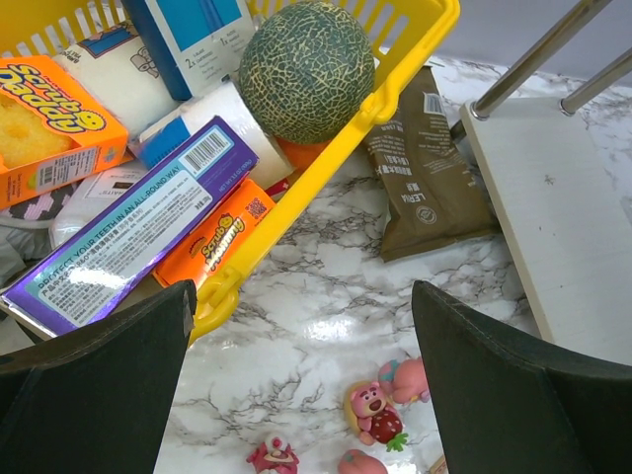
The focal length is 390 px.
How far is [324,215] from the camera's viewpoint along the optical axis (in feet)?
1.593

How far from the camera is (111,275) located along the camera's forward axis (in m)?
0.233

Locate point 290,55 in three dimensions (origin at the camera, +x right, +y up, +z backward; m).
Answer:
(-0.021, 0.143, -0.296)

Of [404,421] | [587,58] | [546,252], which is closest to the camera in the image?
[404,421]

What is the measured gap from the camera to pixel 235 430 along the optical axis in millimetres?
387

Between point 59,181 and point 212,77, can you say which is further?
point 212,77

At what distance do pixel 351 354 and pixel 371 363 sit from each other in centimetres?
2.7

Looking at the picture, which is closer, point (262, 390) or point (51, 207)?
point (51, 207)

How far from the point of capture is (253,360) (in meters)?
0.412

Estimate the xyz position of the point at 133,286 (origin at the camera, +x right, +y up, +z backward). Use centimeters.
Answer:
(-11.5, -2.8, -23.9)

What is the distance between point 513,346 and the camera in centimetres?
8.4

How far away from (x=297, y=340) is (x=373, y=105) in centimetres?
27.7

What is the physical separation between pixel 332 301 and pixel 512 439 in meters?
0.382

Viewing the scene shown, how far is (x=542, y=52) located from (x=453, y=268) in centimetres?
26.6

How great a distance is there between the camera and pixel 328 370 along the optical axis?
0.428 meters

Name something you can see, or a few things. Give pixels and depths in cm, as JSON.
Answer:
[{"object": "melon", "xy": [307, 69], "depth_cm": 29.7}, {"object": "pink bear toy", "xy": [374, 414], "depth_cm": 39.0}]

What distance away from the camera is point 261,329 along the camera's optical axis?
42.4 centimetres

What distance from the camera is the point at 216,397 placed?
1.286 feet
